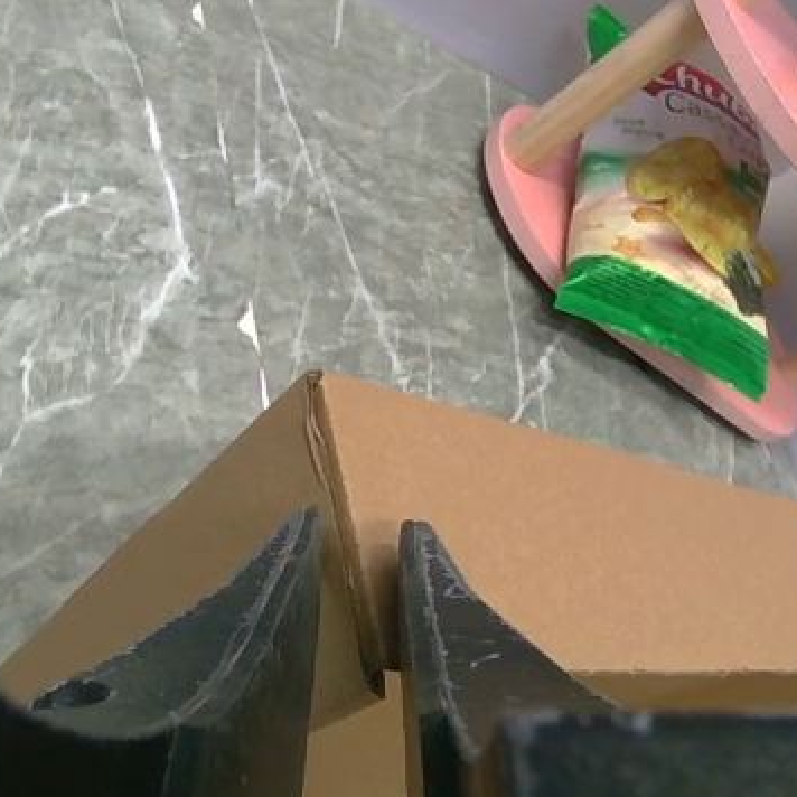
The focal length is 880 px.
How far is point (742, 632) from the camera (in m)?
0.213
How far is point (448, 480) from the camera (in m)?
0.174
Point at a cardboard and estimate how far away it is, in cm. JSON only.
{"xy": [681, 589], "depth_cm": 20.7}
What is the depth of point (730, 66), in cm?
47.8
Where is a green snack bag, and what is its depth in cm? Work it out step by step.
Position in the image: (668, 265)
Endpoints: (576, 204), (755, 234)
Span in the image = √((755 − 576)² + (234 − 204)²) = 181 px
Physical span ≈ 12.3 cm
Depth = focal length × physical span / span in the image = 880 × 12.3 / 181 = 59.8 cm
